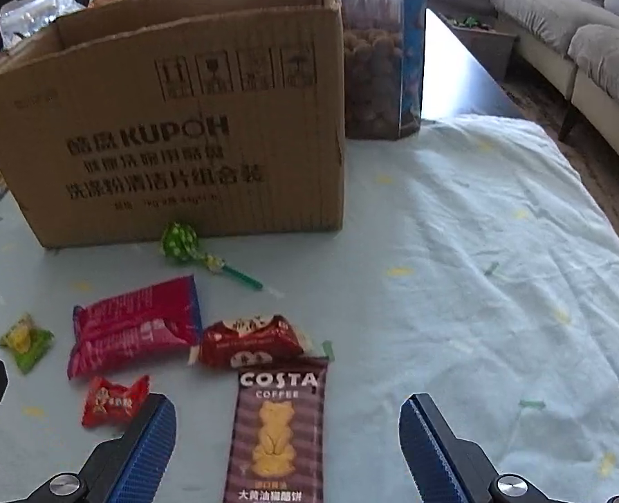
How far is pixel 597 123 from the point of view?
3.079 ft

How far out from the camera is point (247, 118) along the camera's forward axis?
8.72 inches

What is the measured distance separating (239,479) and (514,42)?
68.28 inches

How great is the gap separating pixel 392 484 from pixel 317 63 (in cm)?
20.1

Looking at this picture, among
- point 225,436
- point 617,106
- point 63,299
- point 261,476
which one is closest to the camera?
point 261,476

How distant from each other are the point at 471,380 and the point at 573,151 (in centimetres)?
123.7

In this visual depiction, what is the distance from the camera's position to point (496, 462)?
0.167m

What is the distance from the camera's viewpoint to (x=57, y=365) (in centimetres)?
21.5

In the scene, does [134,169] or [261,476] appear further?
[134,169]

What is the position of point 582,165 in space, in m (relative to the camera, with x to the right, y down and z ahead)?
(0.810, -0.268, 1.062)

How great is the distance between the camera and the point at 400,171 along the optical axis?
13.16 inches

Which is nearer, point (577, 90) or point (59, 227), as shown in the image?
point (59, 227)

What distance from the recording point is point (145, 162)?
0.785ft

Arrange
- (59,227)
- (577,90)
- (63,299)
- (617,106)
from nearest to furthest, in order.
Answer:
(63,299) → (59,227) → (617,106) → (577,90)

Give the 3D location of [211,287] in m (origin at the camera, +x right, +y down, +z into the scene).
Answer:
(-0.060, 0.022, 0.255)

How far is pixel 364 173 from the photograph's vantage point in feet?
1.095

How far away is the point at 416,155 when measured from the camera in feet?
1.150

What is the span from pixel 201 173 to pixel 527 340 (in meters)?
0.213

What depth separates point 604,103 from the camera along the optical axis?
33.98 inches

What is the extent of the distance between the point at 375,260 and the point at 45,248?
0.817 feet

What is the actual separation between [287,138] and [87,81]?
0.117 meters

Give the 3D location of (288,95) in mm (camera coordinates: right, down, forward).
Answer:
(-10, -81, 212)

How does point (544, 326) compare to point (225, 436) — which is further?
point (544, 326)
